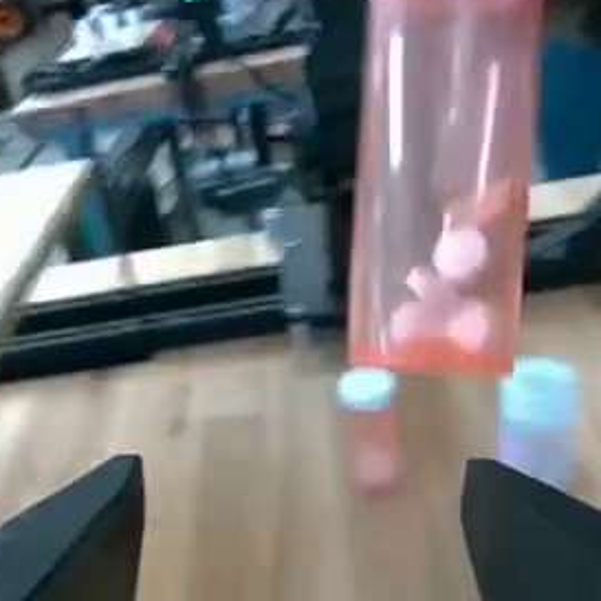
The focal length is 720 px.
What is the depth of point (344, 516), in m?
0.348
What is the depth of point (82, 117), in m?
1.400
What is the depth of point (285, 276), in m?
0.521
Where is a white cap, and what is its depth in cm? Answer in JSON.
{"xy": [368, 386], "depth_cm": 33.2}
